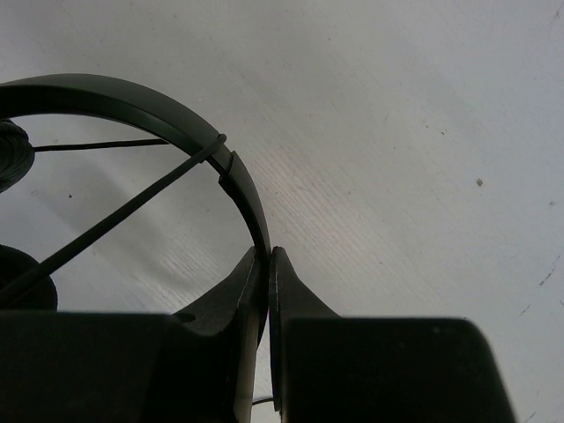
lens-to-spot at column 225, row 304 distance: 8.4 cm.
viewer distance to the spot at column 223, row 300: 8.8 cm.
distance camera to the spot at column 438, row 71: 29.5 cm.
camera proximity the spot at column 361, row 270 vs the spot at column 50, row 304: The spot at column 50, row 304.
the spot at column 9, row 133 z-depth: 12.3 cm.
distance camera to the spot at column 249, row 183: 12.8 cm.
